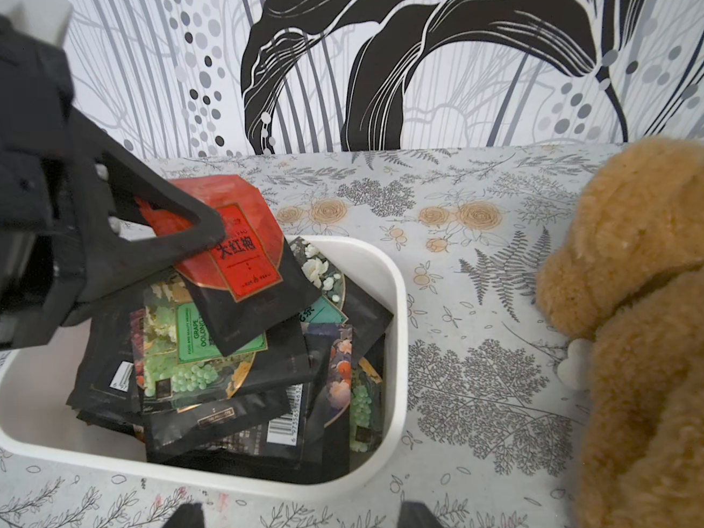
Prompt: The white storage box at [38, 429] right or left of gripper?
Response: Left.

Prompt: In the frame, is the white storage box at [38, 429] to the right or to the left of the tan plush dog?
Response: Left.

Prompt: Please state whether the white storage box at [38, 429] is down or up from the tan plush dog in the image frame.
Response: Down.

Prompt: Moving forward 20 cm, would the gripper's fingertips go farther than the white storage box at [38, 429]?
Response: Yep.

